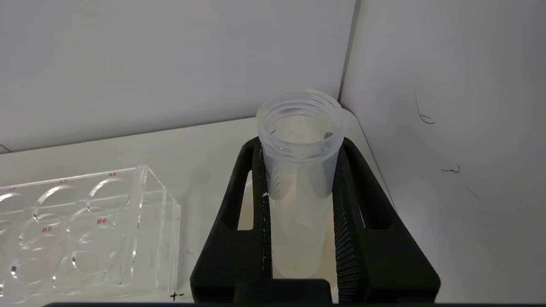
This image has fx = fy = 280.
As far as I can tell, the empty tube at (x=300, y=170) is 4 inches from the camera.
Seen from the camera, of the spot at (x=446, y=36) and the spot at (x=258, y=106) the further one is the spot at (x=258, y=106).
Of the spot at (x=67, y=141) and the spot at (x=164, y=259), the one nearer the lens is the spot at (x=164, y=259).
From the lens, the spot at (x=207, y=146) is about 12 inches away.
The range from the camera to the spot at (x=290, y=77) is 12 inches.
The camera sees the spot at (x=411, y=152) at a depth of 8 inches.
Going straight from the spot at (x=207, y=146) to the empty tube at (x=300, y=170) covers 8 inches.
The actual distance between the spot at (x=290, y=77) and the spot at (x=67, y=141) is close to 11 inches.
